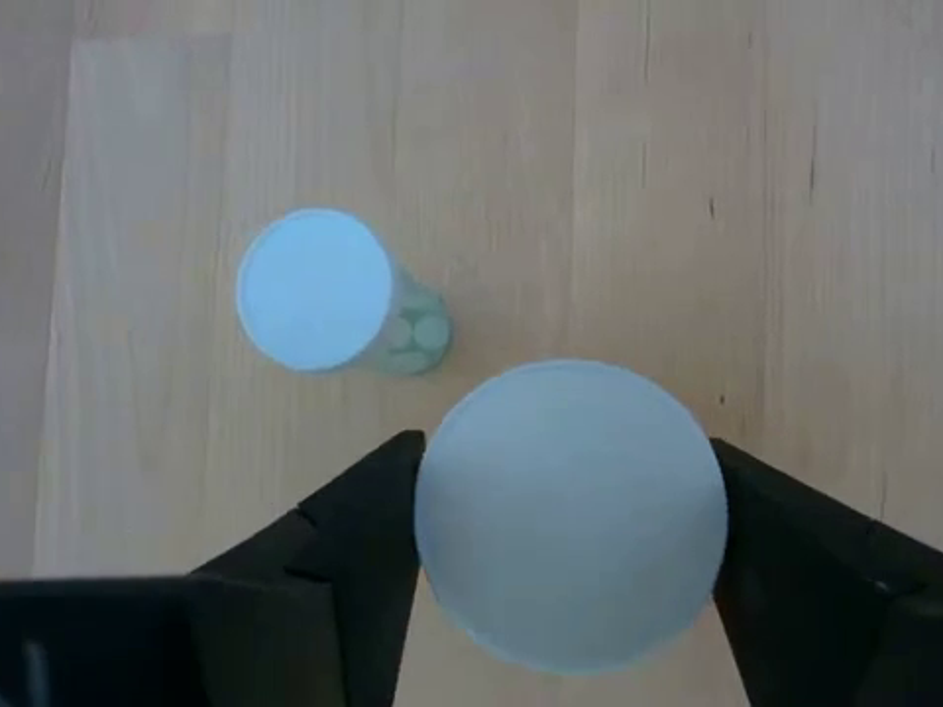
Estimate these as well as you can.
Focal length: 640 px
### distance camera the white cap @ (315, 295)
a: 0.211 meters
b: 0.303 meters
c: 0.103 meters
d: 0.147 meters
c

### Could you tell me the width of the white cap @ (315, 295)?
0.026 meters.

